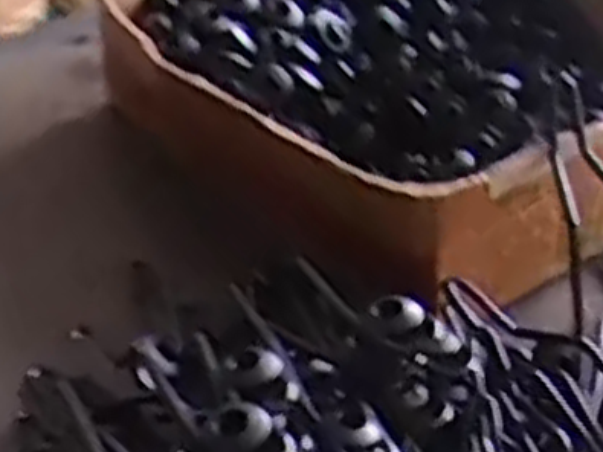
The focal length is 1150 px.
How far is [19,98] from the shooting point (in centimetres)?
107.0

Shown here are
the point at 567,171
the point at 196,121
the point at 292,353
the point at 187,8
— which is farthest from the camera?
the point at 187,8

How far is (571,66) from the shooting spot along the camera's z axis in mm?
886

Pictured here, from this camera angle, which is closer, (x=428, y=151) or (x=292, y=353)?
(x=292, y=353)

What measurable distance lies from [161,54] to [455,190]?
0.26 m

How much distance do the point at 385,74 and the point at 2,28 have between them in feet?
4.11

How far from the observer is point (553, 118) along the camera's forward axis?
0.81 m

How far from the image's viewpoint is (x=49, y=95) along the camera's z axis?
41.67 inches

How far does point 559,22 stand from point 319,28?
0.19m

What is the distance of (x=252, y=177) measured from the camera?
2.661 ft

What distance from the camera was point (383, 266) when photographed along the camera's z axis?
77.1 centimetres

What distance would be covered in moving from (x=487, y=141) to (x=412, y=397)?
24.8 cm

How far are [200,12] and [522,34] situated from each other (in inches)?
10.02

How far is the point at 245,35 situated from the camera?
867 millimetres

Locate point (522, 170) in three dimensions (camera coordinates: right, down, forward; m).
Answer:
(0.137, -0.034, 0.705)

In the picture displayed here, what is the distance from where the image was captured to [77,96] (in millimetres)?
1036

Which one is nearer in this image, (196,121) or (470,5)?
(196,121)

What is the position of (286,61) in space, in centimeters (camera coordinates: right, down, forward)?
(-1.1, -12.3, 85.9)

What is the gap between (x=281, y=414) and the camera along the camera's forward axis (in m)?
0.59

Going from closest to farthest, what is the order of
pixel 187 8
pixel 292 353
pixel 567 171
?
pixel 292 353 < pixel 567 171 < pixel 187 8

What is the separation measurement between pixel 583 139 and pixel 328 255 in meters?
0.19

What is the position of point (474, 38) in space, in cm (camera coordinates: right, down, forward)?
(13.8, -15.0, 91.5)

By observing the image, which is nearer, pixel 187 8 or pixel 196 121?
pixel 196 121
